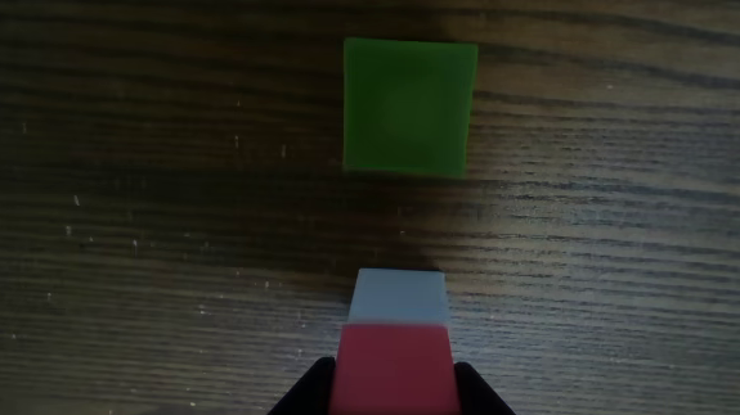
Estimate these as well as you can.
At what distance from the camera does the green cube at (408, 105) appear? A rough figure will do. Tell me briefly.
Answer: 8 centimetres, roughly.
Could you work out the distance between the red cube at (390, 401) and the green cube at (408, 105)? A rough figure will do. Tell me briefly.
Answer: That's roughly 6 centimetres.
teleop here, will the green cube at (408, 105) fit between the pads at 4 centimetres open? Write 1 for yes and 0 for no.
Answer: 1
